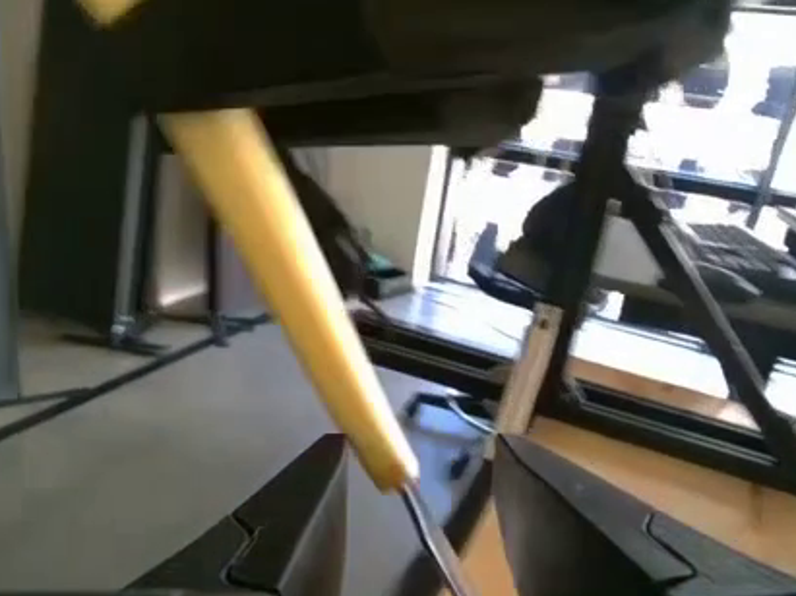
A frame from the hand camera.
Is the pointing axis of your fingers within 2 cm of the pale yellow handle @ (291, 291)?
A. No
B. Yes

A.

